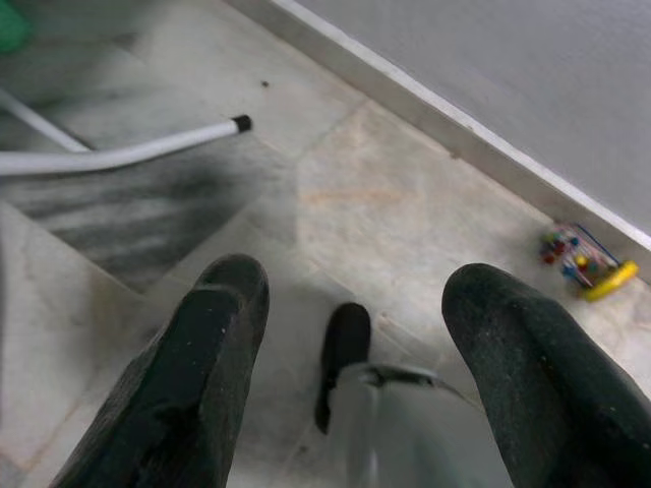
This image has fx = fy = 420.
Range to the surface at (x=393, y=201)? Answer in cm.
about 68.3 cm

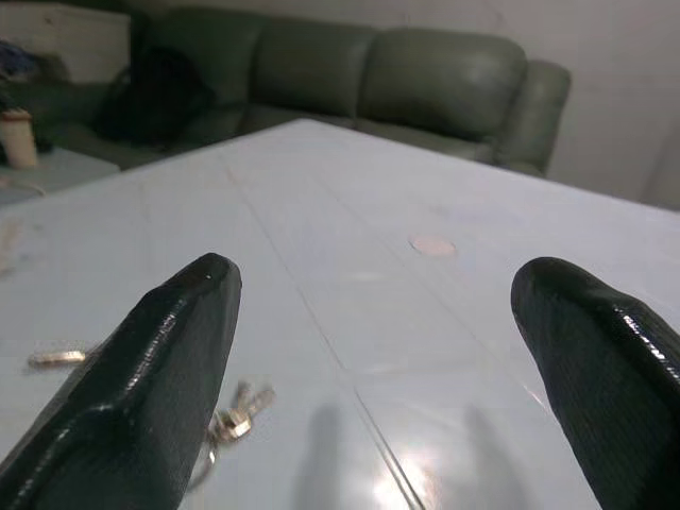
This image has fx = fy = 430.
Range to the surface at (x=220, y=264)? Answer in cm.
about 9.4 cm

